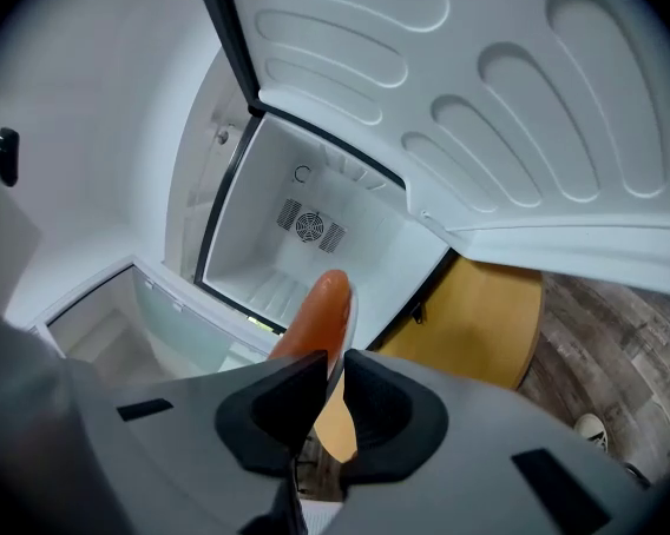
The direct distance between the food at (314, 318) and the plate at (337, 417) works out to 463 mm.
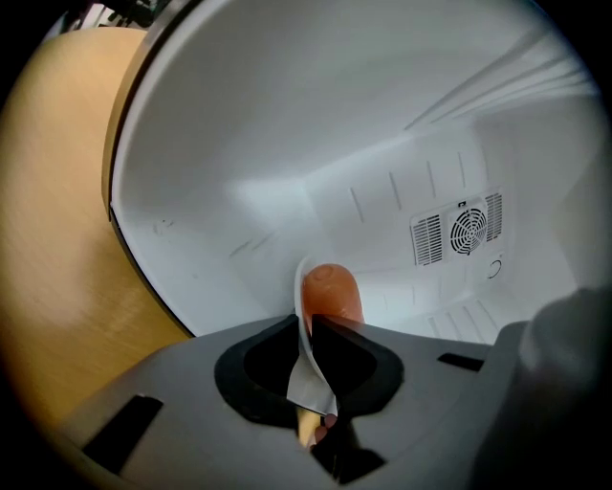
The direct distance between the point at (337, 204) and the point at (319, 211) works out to 28 mm.
